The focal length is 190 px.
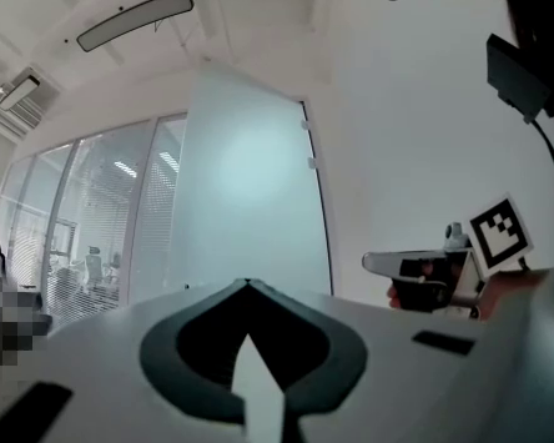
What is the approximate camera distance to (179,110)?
1.373m

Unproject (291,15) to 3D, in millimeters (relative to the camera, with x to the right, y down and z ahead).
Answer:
(284, -2512, 1504)

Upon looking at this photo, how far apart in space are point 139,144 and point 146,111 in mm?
411

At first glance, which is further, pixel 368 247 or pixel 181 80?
pixel 181 80

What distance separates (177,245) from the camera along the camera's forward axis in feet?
2.059

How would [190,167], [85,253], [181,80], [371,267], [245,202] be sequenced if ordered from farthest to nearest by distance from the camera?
[181,80], [85,253], [245,202], [190,167], [371,267]

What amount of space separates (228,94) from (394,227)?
1.288 metres

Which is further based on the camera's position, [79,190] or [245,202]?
[79,190]

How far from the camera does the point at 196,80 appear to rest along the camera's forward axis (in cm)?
78.1

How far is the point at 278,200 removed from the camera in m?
1.021

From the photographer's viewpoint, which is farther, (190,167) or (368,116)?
(368,116)

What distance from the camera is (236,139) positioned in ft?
2.934

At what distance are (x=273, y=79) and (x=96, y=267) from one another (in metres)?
2.254

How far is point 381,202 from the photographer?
1129mm

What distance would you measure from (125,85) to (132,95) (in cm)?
36.4

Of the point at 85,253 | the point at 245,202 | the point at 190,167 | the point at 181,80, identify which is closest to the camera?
the point at 190,167

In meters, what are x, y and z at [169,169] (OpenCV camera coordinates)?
(-0.830, -0.386, 1.260)

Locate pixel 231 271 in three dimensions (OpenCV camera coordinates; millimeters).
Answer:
(-184, 211, 770)

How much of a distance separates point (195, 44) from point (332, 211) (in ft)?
8.543

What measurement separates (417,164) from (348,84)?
91.9 cm

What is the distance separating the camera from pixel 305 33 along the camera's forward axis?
1.617 meters

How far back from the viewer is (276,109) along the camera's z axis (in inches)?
46.36

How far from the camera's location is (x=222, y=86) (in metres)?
0.893
